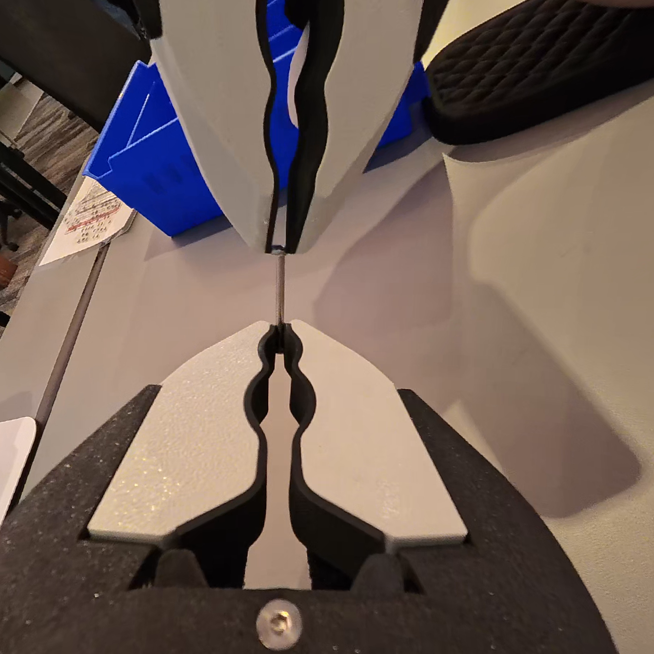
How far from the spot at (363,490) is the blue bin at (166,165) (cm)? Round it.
35
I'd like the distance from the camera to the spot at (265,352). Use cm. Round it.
11
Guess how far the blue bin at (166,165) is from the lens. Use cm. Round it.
34
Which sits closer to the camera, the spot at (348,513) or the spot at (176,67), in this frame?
spot at (348,513)
